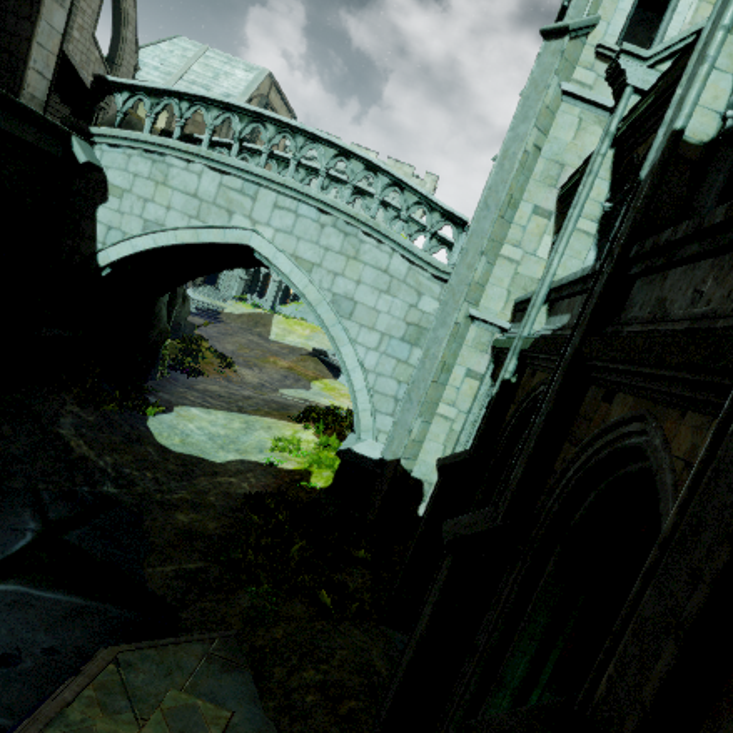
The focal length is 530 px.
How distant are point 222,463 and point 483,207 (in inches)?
344

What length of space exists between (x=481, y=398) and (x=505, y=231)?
353cm

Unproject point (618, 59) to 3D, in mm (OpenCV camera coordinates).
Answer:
(3562, -4284, 7882)

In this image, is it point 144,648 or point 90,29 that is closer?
point 144,648

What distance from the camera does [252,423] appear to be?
56.6 feet

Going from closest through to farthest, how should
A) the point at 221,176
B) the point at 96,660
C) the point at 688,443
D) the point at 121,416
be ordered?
the point at 688,443 → the point at 96,660 → the point at 221,176 → the point at 121,416

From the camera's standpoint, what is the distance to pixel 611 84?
8.37 metres

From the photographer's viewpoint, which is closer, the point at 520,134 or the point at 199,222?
the point at 520,134

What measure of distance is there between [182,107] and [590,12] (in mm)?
8669

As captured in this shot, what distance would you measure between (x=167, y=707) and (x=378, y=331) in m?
8.33

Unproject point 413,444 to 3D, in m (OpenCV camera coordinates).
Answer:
(1.05, 1.78, 11.77)

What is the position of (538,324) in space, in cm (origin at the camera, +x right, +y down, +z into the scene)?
(266, -62, 825)

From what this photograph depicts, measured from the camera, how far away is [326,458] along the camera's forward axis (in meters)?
14.8

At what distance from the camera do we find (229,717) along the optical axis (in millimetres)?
5837

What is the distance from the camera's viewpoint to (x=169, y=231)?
41.2 ft

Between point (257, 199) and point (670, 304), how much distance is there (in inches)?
395

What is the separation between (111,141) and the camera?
41.2 feet

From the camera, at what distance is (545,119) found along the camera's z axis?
36.7 ft

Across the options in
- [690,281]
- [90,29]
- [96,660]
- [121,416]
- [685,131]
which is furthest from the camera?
[90,29]

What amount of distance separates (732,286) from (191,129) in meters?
52.4

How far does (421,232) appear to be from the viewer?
1526 cm

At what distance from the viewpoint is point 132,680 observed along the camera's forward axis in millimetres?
5933

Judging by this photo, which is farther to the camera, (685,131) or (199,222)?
(199,222)
